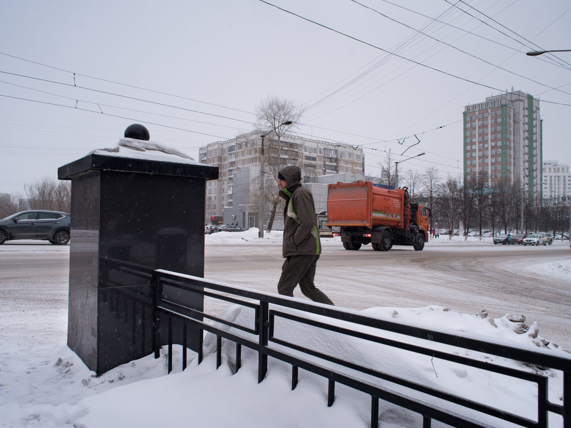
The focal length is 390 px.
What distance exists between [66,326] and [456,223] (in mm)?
75716

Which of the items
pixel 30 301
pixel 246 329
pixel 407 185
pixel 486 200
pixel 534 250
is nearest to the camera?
pixel 246 329

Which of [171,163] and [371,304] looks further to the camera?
[371,304]

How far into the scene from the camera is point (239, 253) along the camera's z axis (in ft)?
53.4

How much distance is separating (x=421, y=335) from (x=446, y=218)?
74.9 metres

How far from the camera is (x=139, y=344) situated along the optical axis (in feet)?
10.7

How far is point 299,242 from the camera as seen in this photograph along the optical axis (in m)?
4.21

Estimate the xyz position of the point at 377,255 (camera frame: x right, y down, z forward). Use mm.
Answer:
(4013, 1828, 17316)

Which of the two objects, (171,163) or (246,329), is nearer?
(246,329)

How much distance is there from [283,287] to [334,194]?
1702cm

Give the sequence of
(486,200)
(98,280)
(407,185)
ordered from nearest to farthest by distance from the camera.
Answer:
1. (98,280)
2. (407,185)
3. (486,200)

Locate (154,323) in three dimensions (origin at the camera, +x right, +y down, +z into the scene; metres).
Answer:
(-1.12, 0.93, 3.34)

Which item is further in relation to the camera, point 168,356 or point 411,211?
point 411,211

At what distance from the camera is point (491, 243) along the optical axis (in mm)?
47022

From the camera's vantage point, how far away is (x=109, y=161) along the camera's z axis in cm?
309

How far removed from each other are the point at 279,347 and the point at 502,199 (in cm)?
6332

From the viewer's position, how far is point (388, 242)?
825 inches

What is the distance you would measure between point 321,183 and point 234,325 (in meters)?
73.8

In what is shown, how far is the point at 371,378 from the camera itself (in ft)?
6.89

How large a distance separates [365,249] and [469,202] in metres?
36.3

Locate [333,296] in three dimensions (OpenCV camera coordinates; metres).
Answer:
(0.89, 1.54, 7.34)

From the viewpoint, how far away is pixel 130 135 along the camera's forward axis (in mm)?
3812

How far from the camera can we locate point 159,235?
3.42 meters
